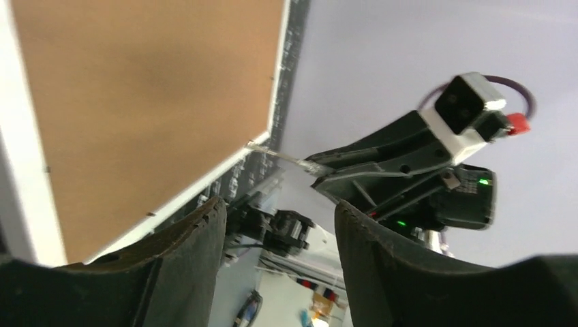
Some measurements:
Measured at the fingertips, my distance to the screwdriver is 7.4 cm.
